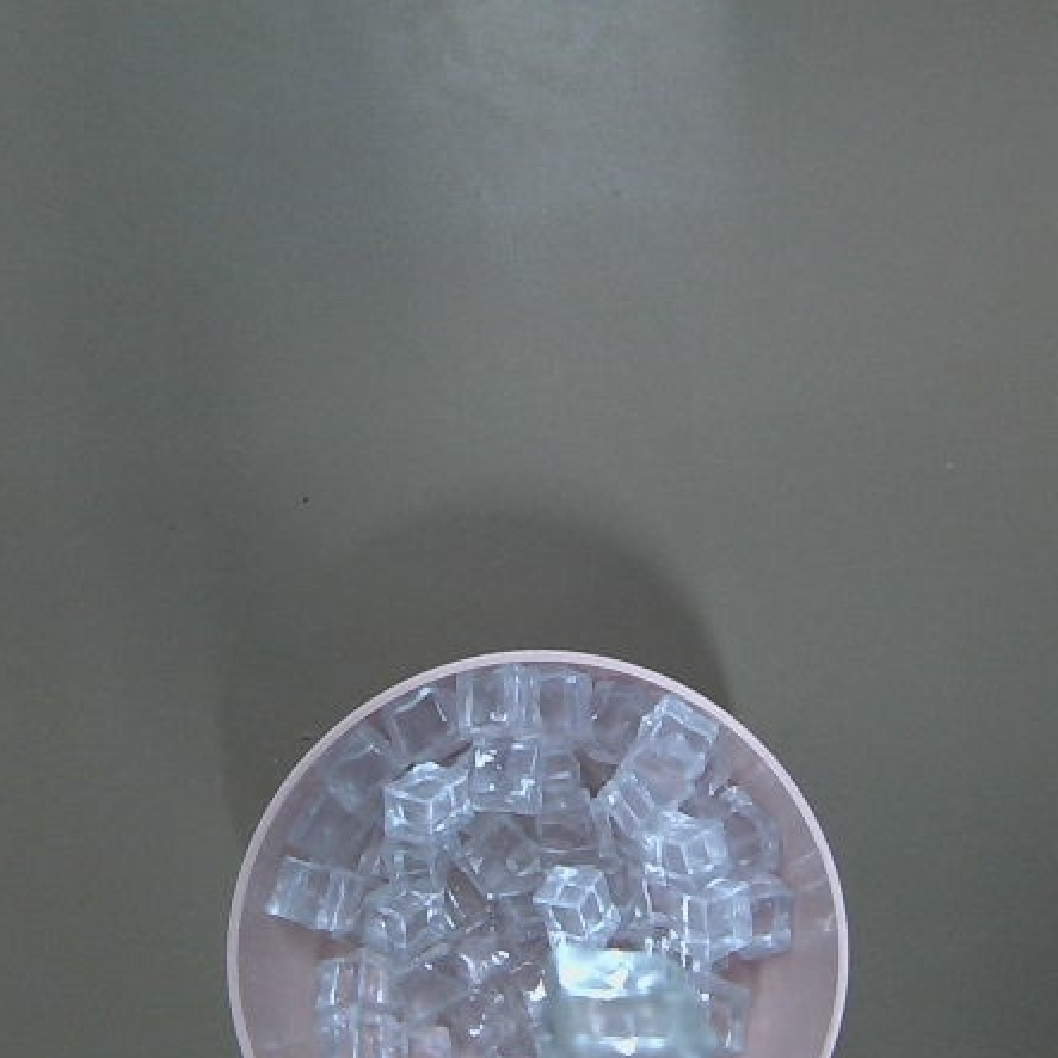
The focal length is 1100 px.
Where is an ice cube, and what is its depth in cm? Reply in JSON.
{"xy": [579, 901], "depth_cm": 38.8}
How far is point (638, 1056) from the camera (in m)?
0.153
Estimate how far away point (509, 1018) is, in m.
0.396
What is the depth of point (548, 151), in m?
0.433
